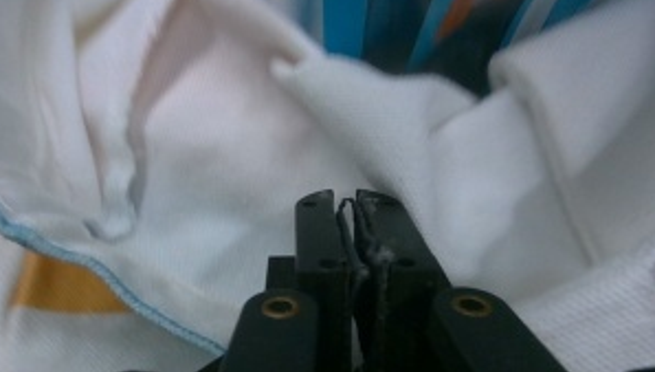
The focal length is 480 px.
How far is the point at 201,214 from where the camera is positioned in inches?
5.90

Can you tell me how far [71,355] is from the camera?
112 mm

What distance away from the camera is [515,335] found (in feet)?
0.214

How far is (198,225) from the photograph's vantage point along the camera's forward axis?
0.147 meters

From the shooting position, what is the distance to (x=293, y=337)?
0.213ft

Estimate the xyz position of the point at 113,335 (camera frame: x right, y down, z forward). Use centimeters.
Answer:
(-5.5, 3.8, 11.8)

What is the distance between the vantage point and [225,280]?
0.129 metres

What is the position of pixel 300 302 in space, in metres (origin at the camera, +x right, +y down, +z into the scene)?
(-0.004, 0.018, 0.073)

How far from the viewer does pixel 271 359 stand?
61 millimetres

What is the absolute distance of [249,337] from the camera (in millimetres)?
65

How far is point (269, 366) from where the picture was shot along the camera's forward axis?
60 mm
